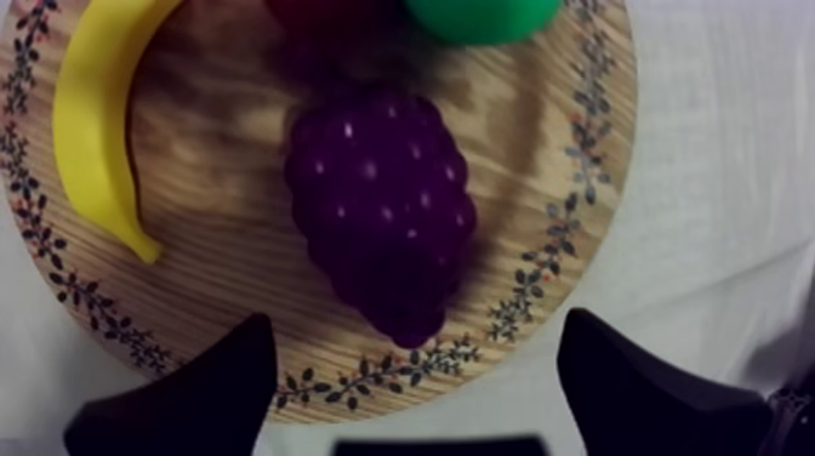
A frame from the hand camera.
1. Please check if the grape at [382, 206]'s width goes beyond 3 cm.
Yep
2. The grape at [382, 206] is how far from the camera (centimeters)?
~16 cm
